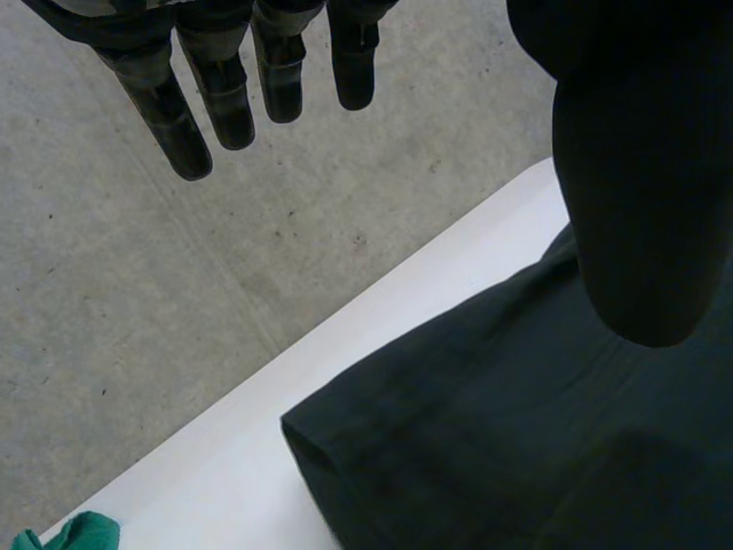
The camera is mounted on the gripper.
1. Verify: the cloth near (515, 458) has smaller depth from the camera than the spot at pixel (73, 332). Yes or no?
yes
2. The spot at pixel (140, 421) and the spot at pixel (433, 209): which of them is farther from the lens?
spot at pixel (433, 209)
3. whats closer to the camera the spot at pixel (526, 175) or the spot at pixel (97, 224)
spot at pixel (97, 224)
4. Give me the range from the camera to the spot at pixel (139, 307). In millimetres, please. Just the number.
595
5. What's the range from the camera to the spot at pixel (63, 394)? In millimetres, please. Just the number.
554
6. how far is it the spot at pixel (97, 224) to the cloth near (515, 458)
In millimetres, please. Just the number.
571
